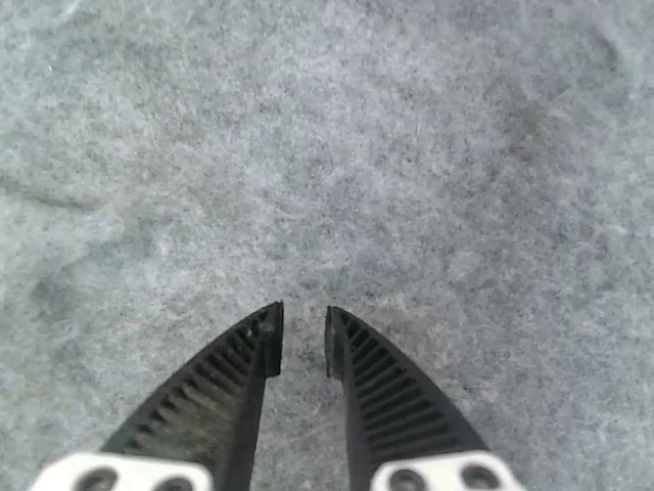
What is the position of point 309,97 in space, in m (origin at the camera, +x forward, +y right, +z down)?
(0.145, -0.008, -0.047)

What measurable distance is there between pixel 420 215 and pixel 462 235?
1.5cm

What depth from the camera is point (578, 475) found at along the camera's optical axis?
142 mm

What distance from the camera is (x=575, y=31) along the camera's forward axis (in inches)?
6.09

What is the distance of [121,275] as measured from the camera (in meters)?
0.14

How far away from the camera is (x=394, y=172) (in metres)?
0.14

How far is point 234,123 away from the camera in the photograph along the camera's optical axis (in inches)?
5.58

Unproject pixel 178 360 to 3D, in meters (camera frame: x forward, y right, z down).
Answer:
(0.134, -0.046, 0.033)

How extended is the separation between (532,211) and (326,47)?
84 mm

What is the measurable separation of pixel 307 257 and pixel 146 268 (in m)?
0.05

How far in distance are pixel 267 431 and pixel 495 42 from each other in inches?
5.57

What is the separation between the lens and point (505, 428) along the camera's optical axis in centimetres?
14.1

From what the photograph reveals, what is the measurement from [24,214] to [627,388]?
7.46 inches

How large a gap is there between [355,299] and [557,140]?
3.31 inches

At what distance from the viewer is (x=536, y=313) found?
14.5 centimetres

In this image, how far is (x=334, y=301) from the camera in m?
0.14

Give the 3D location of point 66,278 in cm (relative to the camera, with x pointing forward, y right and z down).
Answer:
(13.3, -7.8, 0.9)

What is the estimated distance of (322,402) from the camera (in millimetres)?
136
